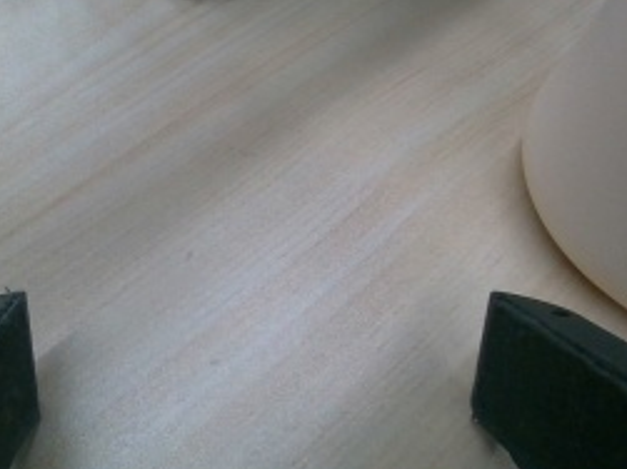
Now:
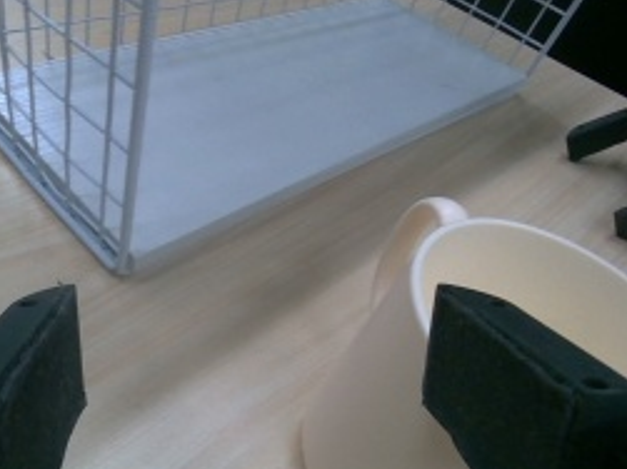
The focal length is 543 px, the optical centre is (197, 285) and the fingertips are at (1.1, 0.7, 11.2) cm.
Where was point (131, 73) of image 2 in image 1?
out of view
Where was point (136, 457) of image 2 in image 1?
[256, 218]
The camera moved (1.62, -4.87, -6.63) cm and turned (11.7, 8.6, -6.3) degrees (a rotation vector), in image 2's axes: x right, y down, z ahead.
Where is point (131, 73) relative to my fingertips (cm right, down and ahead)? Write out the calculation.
Same point in image 1: out of view, so can't triangulate
Depth ~ 32.0 cm
Right of the camera = (x - centre x) * depth / focal length = (131 - 197) * 32.0 / 543 = -3.9 cm
Down from the camera = (y - centre y) * depth / focal length = (73 - 285) * 32.0 / 543 = -12.5 cm
Offset = (right, down, depth) - fingertips = (-3.9, -12.5, 32.0) - (1.1, 0.7, 11.2) = (-5.0, -13.2, 20.8) cm
Between the fingers? no
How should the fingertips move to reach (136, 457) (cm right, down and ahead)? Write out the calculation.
Same point in image 1: (256, 218)
Lens distortion: small
Corrected for the turn = (256, 218) rotated by (-11.7, -8.6, 6.3) degrees = (175, 332)
Disparity in y = 332 - 457 = -125 px
Pixels from centre = 332 - 285 = 47 px
Depth = (focal length * move down - pixels from centre * move ahead) / disparity = (543 * (-4.87) - 47 * (-6.63)) / (-125) = (-2644.41 - (-311.61)) / (-125) = -2332.8 / (-125) = 18.7 cm
Right of the camera = (x - centre x) * depth / focal length = (136 - 197) * 18.7 / 543 = -2.1 cm
Down from the camera = (y - centre y) * depth / focal length = (457 - 285) * 18.7 / 543 = 5.9 cm
Offset = (right, down, depth) - fingertips = (-2.1, 5.9, 18.7) - (1.1, 0.7, 11.2) = (-3.2, 5.2, 7.5) cm
Between the fingers? no
